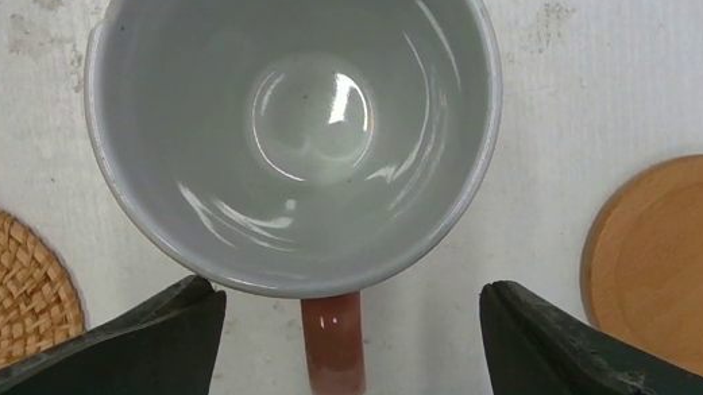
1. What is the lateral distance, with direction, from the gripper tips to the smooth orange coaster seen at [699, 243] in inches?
right: 5.2 in
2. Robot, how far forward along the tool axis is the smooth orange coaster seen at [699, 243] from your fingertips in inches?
2.2 in
